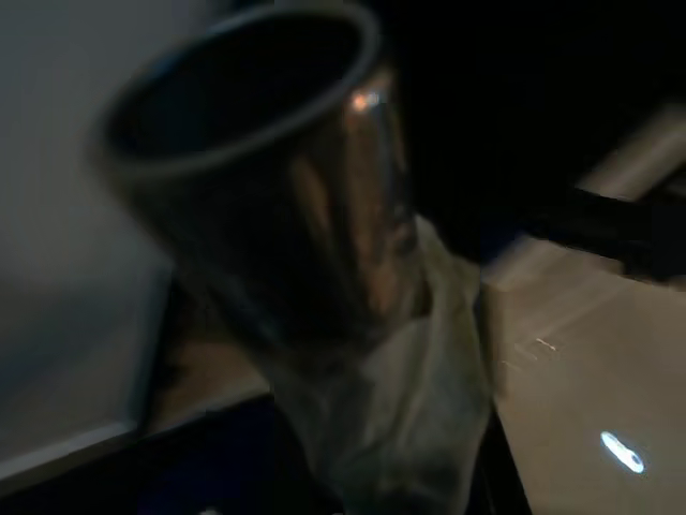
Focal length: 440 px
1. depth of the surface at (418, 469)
68 millimeters
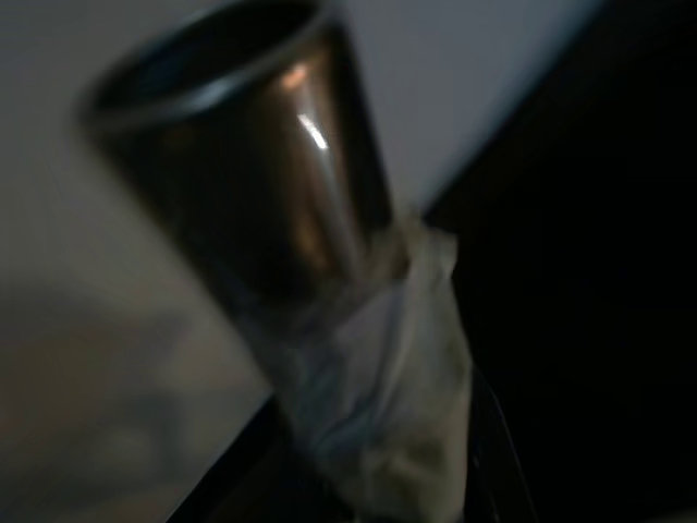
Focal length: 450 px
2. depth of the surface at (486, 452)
67 millimeters
